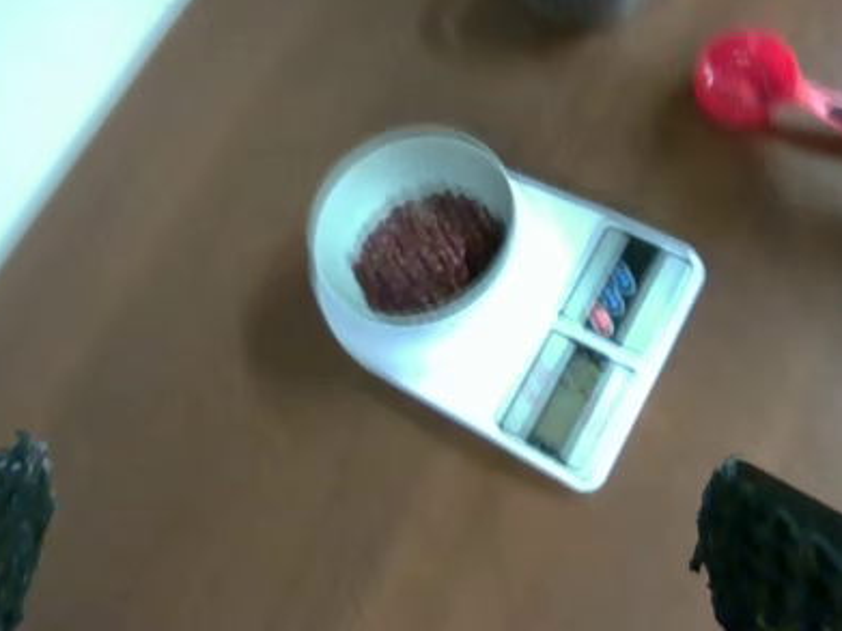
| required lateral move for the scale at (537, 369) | right |
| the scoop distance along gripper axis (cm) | 37.2 |
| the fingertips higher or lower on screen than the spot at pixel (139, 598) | higher |
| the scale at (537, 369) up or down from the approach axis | down |
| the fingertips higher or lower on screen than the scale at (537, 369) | lower |
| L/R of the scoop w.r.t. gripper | right |
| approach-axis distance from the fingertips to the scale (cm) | 26.1 |
